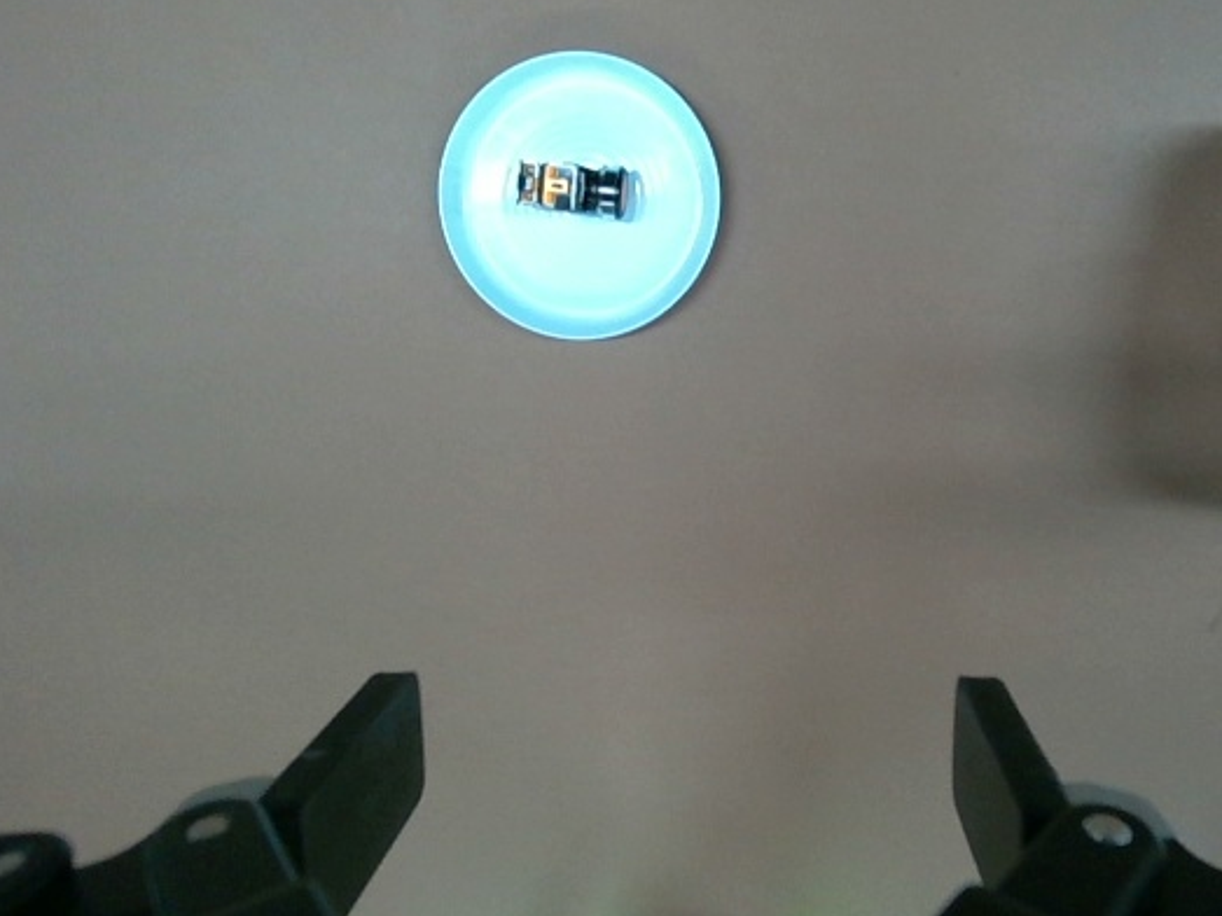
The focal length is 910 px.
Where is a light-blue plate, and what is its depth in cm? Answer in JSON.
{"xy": [564, 274], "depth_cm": 60.6}
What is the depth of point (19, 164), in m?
0.613
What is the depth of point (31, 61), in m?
0.603
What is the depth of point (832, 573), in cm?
63.9
